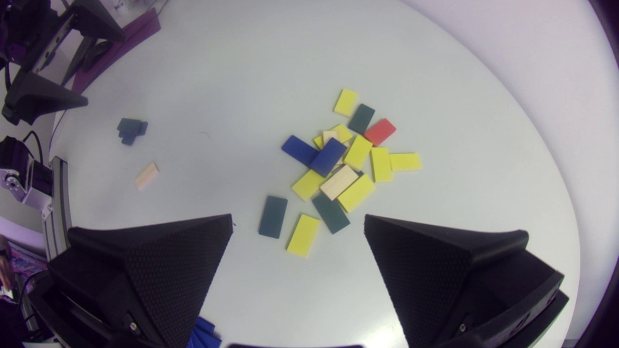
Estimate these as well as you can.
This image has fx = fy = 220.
- camera depth of the lone yellow brick at 303,234 (centimeters): 21.3
- the lone green brick at 272,216 z distance from camera (centimeters): 22.3
- the surface at 321,56 camera distance (centimeters): 31.9
